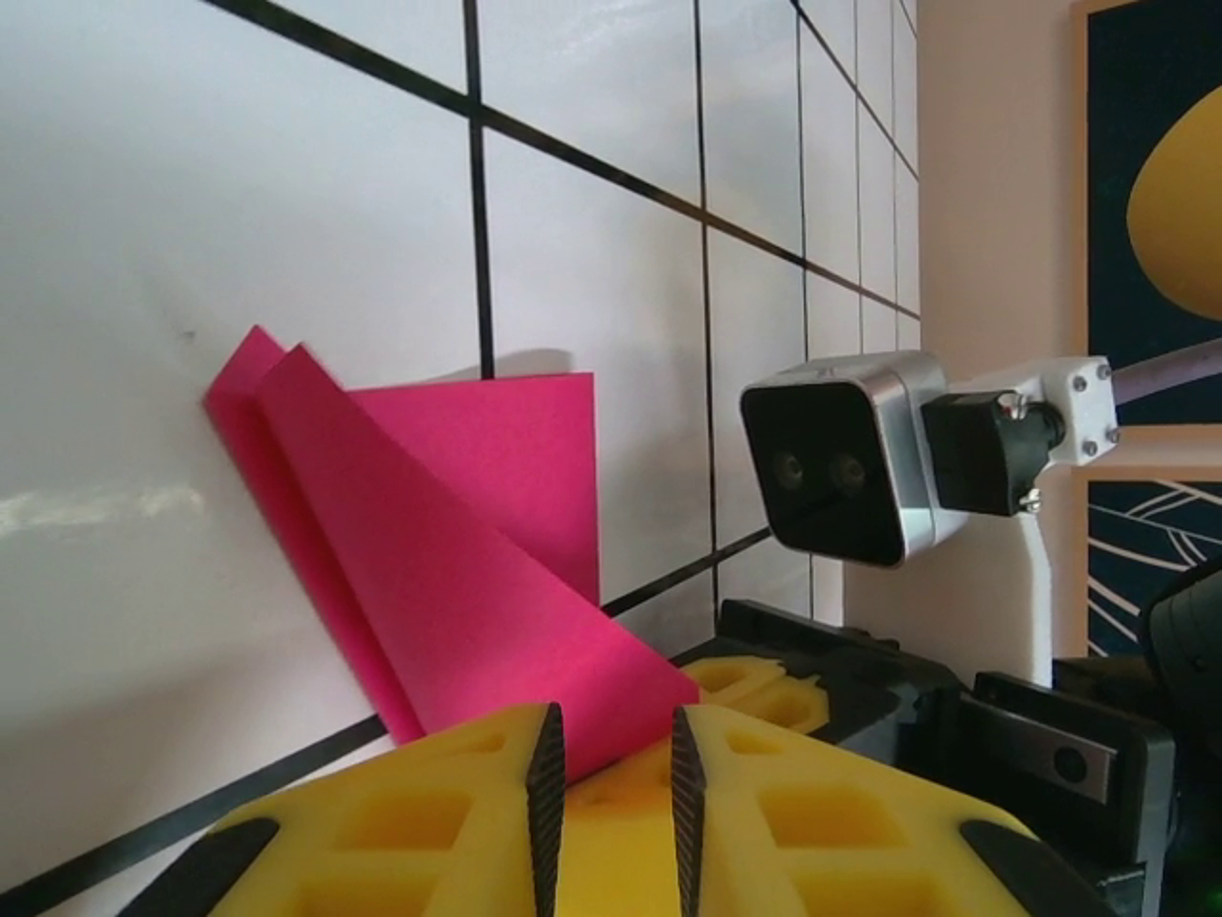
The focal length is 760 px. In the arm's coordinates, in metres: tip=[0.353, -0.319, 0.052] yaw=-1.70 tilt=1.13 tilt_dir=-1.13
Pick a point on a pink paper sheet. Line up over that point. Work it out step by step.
Pink paper sheet: at (451, 574)
Where the gripper would land: (406, 699)
Error right in the picture ≈ 0.003 m
Error up in the picture ≈ 0.018 m
Picture right, in the arm's axes = (cos(yaw), sin(yaw)) = (cos(-1.70), sin(-1.70)) = (-0.129, -0.992)
Picture up, in the arm's axes = (-sin(yaw), cos(yaw)) = (0.992, -0.129)
Move = error right * picture right + error up * picture up = 0.003 * (-0.129, -0.992) + 0.018 * (0.992, -0.129) = (0.017, -0.005) m
New position = tip + move = (0.353, -0.319) + (0.017, -0.005) = (0.370, -0.324) m
Distance to move = sqrt(0.017^2 + (-0.005)^2) = 0.018 m
Already lined up (within 0.02 m)? 0.018 < 0.02, so yes
